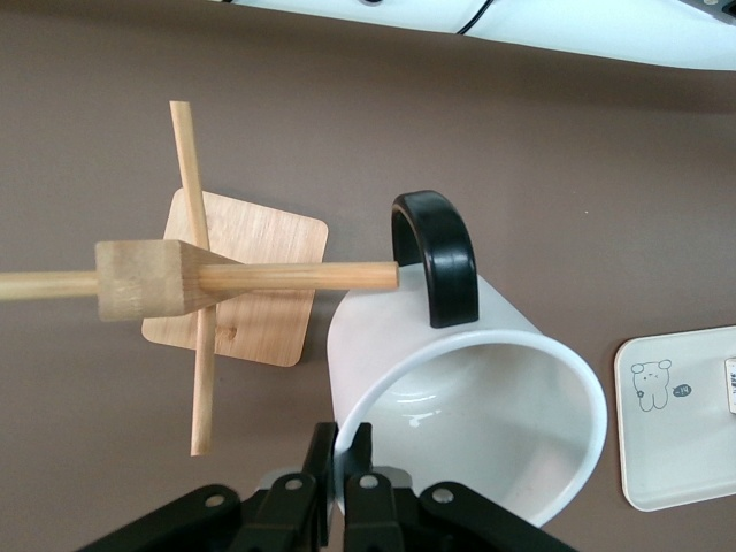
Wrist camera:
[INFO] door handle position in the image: not in frame
[INFO] rack peg (x, y): (299, 277)
[INFO] more distant: the spot at pixel (438, 367) or the black handle: the spot at pixel (438, 367)
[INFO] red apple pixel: not found
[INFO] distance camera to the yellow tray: not in view
